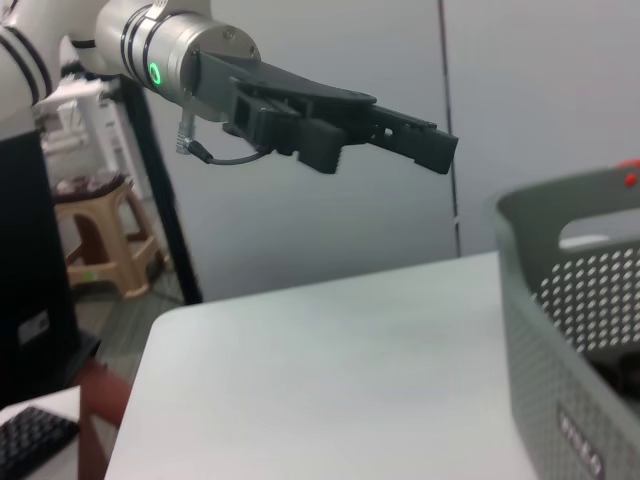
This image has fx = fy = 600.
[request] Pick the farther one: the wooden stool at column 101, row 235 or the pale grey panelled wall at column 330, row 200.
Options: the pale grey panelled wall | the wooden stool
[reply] the wooden stool
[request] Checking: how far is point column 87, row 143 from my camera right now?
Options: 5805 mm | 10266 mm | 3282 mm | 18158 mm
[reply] 3282 mm
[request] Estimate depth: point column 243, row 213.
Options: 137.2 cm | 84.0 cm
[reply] 84.0 cm
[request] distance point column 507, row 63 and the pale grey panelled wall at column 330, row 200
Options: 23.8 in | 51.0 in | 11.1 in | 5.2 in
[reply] 11.1 in
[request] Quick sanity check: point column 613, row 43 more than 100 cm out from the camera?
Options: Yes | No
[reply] No
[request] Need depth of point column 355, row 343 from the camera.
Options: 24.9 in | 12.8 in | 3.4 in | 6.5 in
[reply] 24.9 in
